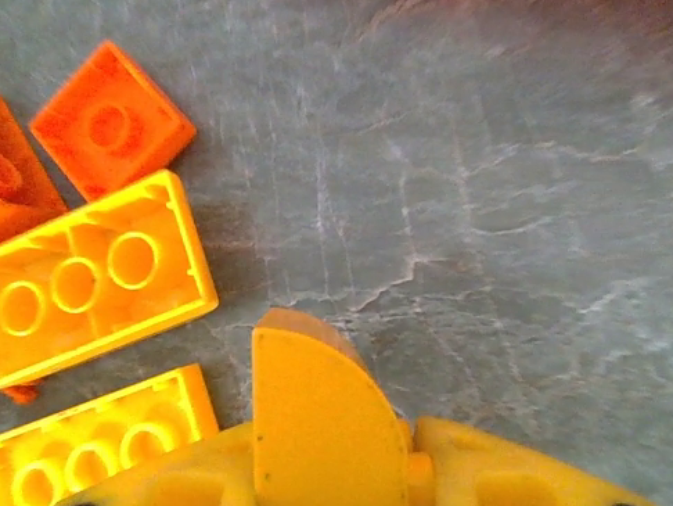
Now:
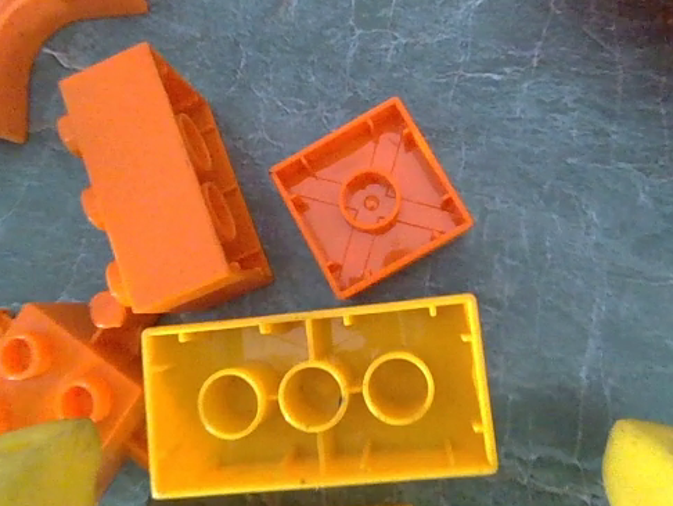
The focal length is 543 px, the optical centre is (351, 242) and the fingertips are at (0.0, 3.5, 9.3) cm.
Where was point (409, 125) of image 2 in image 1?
[120, 60]
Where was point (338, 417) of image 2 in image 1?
[96, 295]
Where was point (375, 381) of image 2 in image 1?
[117, 260]
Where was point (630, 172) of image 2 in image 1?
[324, 48]
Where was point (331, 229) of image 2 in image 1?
[88, 160]
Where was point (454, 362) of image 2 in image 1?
[170, 228]
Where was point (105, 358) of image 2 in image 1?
out of view
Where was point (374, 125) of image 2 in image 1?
[99, 69]
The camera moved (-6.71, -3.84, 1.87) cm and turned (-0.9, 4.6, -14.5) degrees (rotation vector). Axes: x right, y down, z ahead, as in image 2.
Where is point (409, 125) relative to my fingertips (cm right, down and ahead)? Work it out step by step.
In image 1: (120, 60)
Lens distortion: small
With the camera's turn undone = (120, 60) rotated by (0.9, -4.6, 14.5) degrees = (123, -16)
Parallax in x = 123 − 409 = -286 px
Pixels from centre = 123 − 351 = -228 px
Depth = (focal length × move right − pixels from centre × move ahead) ÷ parallax = (543 × (-6.71) − (-228) × 1.87) ÷ (-286) = (-3643.53 − (-426.36)) ÷ (-286) = -3217.17 ÷ (-286) = 11.2 cm
Right of the camera = (x − centre x) × depth ÷ focal length = (409 − 351) × 11.2 ÷ 543 = 1.2 cm
Down from the camera = (y − centre y) × depth ÷ focal length = (125 − 242) × 11.2 ÷ 543 = -2.4 cm
From the fingertips = (right, down, depth) − fingertips = (1.2, -2.4, 11.2) − (0.0, 3.5, 9.3) = (1.2, -5.9, 1.9) cm
Between the fingers? no
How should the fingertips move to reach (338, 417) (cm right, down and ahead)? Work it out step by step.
In image 1: (96, 295)
Lens distortion: small
With the camera's turn undone = (96, 295) rotated by (0.9, -4.6, 14.5) degrees = (37, 215)
Parallax in x = 37 − 338 = -301 px
Pixels from centre = 37 − 351 = -314 px
Depth = (focal length × move right − pixels from centre × move ahead) ÷ parallax = (543 × (-6.71) − (-314) × 1.87) ÷ (-301) = (-3643.53 − (-587.18)) ÷ (-301) = -3056.35 ÷ (-301) = 10.2 cm
Right of the camera = (x − centre x) × depth ÷ focal length = (338 − 351) × 10.2 ÷ 543 = -0.2 cm
Down from the camera = (y − centre y) × depth ÷ focal length = (417 − 242) × 10.2 ÷ 543 = 3.3 cm
From the fingertips = (right, down, depth) − fingertips = (-0.2, 3.3, 10.2) − (0.0, 3.5, 9.3) = (-0.2, -0.2, 0.9) cm
Between the fingers? maybe
